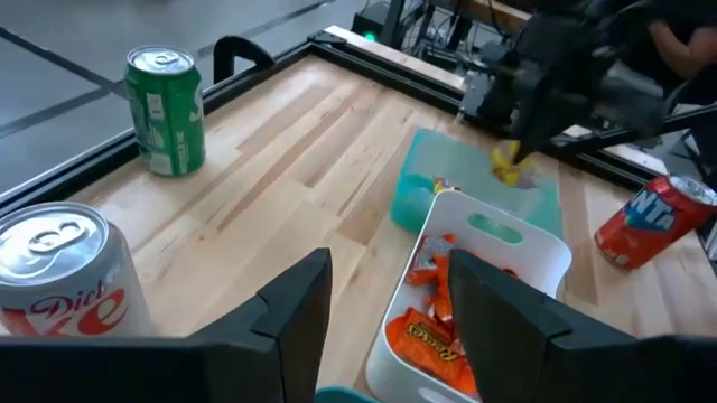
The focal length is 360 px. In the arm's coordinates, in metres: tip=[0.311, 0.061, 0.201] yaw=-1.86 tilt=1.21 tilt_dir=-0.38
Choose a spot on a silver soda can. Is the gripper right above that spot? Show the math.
Silver soda can: pixel (71, 290)
Going straight down, the gripper lands: below the image
Gap right in the image ≈ -0.136 m
Gap up in the image ≈ 0.036 m
Image right, in the arm's axes = (cos(yaw), sin(yaw)) = (cos(-1.86), sin(-1.86)) = (-0.285, -0.958)
Image up, in the arm's axes = (-sin(yaw), cos(yaw)) = (0.958, -0.285)
Move = gap right * image right + gap up * image up = -0.136 * (-0.285, -0.958) + 0.036 * (0.958, -0.285) = (0.073, 0.120) m
Target = tip + move = (0.311, 0.061) + (0.073, 0.120) = (0.384, 0.181) m
Distance to move = sqrt(0.073^2 + 0.120^2) = 0.140 m
Lined up (within 0.02 m)? 0.140 >= 0.02, so no
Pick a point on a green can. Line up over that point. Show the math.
Green can: pixel (163, 77)
Going straight down, the gripper lands: below the image
Gap right in the image ≈ -0.170 m
Gap up in the image ≈ 0.241 m
Image right, in the arm's axes = (cos(yaw), sin(yaw)) = (cos(-1.86), sin(-1.86)) = (-0.285, -0.958)
Image up, in the arm's axes = (-sin(yaw), cos(yaw)) = (0.958, -0.285)
Move = gap right * image right + gap up * image up = -0.170 * (-0.285, -0.958) + 0.241 * (0.958, -0.285) = (0.279, 0.094) m
Target = tip + move = (0.311, 0.061) + (0.279, 0.094) = (0.590, 0.155) m
Distance to move = sqrt(0.279^2 + 0.094^2) = 0.294 m
Lined up before moving (within 0.02 m)? 0.294 >= 0.02, so no
